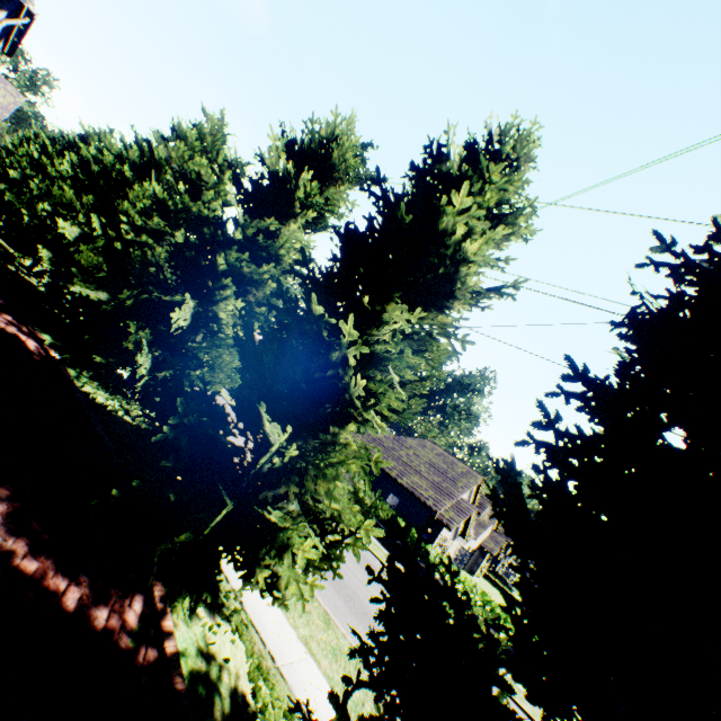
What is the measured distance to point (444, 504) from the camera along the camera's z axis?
24.7m

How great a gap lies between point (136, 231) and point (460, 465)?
2650 centimetres

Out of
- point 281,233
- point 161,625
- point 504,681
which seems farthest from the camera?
point 281,233

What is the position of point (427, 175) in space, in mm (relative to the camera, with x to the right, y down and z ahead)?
(1403, -3880, 7547)

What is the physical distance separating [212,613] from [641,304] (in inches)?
296

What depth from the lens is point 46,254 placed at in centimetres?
1509

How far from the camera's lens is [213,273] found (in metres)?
9.58

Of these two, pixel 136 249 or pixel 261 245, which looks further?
pixel 136 249

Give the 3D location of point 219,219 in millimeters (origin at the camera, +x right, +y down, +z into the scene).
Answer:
(-3759, -3759, 9586)

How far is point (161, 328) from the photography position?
350 inches

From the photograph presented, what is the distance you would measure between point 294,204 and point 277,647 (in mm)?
10388

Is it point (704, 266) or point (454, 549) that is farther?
point (454, 549)

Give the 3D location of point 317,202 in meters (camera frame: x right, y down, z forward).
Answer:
(-1.25, -4.54, 10.35)

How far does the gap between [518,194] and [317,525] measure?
25.7 ft

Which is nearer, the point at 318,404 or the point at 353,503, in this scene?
the point at 318,404

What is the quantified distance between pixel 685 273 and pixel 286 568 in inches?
266

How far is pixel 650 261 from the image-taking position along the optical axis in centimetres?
520

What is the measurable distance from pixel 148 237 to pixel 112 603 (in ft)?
40.4

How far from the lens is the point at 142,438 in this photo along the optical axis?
223 inches

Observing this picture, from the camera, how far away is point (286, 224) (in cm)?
1041

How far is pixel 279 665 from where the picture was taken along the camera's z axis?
6.44m

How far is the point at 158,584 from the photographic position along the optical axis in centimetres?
476

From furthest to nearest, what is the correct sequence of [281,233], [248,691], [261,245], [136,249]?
[136,249], [281,233], [261,245], [248,691]
